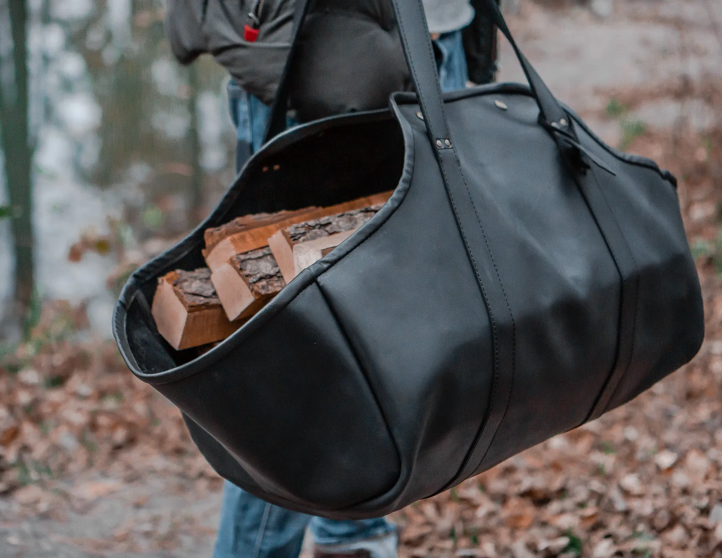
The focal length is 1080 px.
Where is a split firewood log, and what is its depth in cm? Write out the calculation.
Pixel: (269, 229)
Edge pixels: (203, 253), (389, 191)
Span in pixels = sqrt((389 - 203)**2 + (253 - 191)**2) = 196 px
Real span ~ 19.8 cm
Depth = focal length * real span / span in pixels = 1080 * 19.8 / 196 = 109.1 cm
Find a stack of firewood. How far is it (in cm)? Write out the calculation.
Pixel: (249, 268)
Edge pixels: (158, 326), (390, 192)
Span in pixels = sqrt((390 - 158)**2 + (326 - 192)**2) = 268 px
Real span ~ 26.4 cm
Depth = focal length * real span / span in pixels = 1080 * 26.4 / 268 = 106.4 cm
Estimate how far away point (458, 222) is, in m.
0.966
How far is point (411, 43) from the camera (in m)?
1.001
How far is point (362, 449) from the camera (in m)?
0.918
